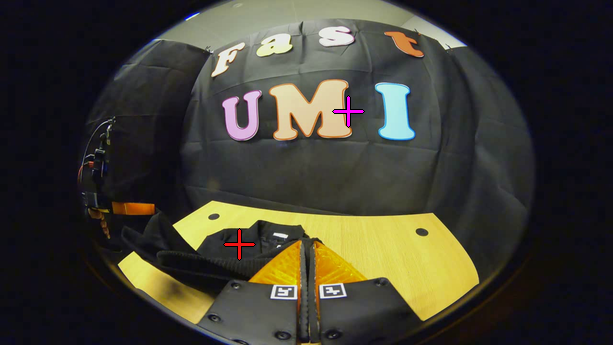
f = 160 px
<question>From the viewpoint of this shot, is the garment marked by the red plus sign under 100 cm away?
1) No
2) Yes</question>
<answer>2</answer>
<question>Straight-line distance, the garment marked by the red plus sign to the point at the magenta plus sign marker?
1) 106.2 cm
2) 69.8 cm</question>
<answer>2</answer>
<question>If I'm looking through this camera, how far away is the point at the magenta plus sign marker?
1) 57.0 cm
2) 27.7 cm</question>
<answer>1</answer>
